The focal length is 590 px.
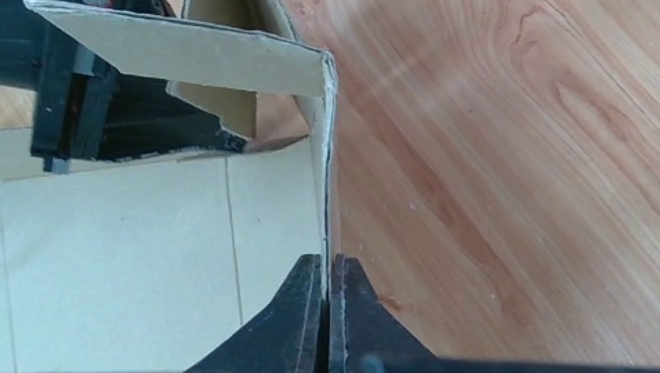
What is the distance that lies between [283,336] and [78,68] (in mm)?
170

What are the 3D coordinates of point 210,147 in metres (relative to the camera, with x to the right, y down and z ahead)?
(-0.061, -0.020, 0.303)

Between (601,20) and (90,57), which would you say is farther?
(601,20)

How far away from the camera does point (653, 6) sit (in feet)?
1.04

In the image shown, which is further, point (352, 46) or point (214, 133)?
point (352, 46)

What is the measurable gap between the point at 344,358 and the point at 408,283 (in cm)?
27.6

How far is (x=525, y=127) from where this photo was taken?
0.34m

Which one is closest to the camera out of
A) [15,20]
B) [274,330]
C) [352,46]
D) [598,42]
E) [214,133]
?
[274,330]

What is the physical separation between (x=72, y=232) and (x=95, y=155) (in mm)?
151

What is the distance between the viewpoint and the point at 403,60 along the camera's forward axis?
14.22 inches

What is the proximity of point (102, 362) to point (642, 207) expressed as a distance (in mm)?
336

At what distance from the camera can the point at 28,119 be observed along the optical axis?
0.45 metres

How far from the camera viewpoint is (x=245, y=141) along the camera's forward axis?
333mm

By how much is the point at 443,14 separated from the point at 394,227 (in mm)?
130

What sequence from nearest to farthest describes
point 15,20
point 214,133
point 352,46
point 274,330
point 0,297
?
point 274,330
point 15,20
point 214,133
point 352,46
point 0,297

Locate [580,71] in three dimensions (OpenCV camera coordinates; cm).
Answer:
(13.8, -6.3, 32.8)

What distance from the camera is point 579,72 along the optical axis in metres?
0.33

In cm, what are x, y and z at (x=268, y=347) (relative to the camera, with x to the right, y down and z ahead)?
(-0.9, 2.4, 8.7)

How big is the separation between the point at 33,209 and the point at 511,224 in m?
0.31

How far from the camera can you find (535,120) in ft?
1.10

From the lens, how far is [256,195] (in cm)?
35.6

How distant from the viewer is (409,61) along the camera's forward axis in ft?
1.18

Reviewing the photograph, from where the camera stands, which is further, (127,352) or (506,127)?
(127,352)
